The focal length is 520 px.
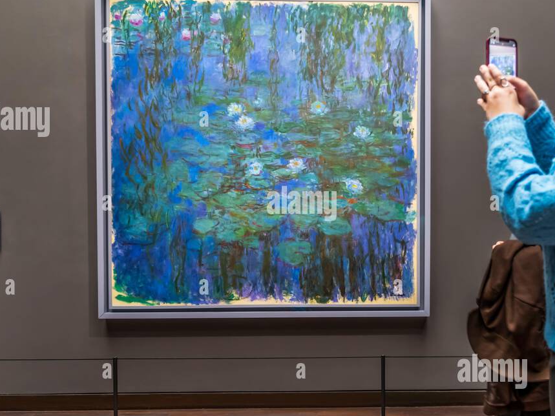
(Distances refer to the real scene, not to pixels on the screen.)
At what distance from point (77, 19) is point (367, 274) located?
2900 mm

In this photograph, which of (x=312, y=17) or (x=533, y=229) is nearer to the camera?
(x=533, y=229)

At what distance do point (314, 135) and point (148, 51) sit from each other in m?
1.36

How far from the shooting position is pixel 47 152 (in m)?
4.02

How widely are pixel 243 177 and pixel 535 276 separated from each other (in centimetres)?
223

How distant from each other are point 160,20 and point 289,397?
298 cm

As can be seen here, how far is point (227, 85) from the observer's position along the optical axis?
3906mm

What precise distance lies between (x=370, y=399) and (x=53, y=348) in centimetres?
246

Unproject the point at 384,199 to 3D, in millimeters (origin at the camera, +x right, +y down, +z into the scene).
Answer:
(815, -65, 3900)

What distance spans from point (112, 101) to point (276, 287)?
1833 millimetres

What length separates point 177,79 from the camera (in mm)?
3912

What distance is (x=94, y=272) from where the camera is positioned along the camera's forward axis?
3.98 meters

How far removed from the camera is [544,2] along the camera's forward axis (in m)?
4.04

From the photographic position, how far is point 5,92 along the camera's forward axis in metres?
4.03

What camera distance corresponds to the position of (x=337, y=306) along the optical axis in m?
3.87

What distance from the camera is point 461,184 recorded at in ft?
13.1

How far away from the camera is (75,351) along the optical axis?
3.97 meters

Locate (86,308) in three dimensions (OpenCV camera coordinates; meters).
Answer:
(-1.45, 0.77, 3.97)

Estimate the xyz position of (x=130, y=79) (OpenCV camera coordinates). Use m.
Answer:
(-1.07, -0.94, 3.91)

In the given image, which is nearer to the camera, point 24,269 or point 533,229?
point 533,229
